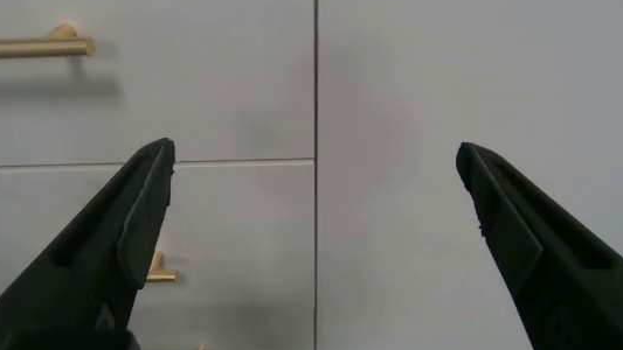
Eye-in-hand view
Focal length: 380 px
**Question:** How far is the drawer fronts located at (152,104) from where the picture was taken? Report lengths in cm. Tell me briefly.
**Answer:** It's 28.5 cm away.

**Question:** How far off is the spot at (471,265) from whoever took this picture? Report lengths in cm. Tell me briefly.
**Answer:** That's 47.5 cm.

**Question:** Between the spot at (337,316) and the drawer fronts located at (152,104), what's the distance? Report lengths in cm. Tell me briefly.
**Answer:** It comes to 39.9 cm.

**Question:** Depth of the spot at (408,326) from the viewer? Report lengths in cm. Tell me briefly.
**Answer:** 58.3 cm.

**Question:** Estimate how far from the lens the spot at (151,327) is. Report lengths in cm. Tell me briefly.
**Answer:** It's 54.6 cm away.

